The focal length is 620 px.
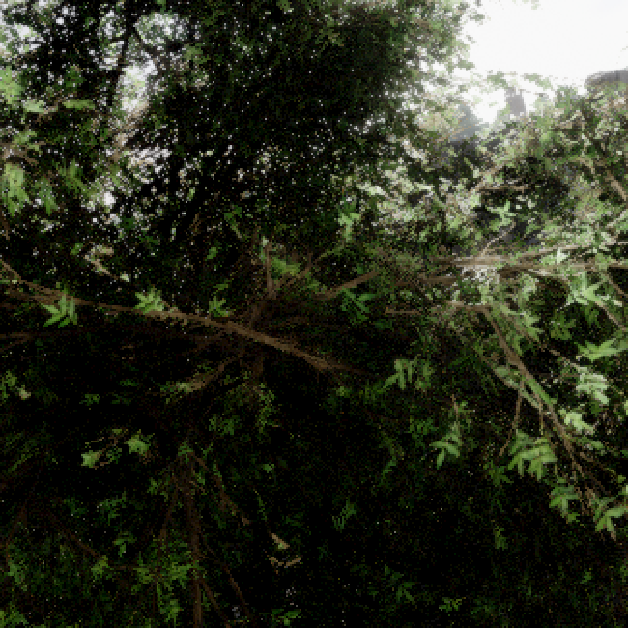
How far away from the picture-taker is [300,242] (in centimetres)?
218

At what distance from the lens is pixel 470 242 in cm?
482

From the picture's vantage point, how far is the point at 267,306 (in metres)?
1.79

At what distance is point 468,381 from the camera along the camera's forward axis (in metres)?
1.78

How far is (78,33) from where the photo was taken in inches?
151

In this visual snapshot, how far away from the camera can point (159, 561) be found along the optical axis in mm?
1109

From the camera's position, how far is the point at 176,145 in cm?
352

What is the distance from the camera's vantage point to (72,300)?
4.08ft

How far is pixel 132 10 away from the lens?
4.02m
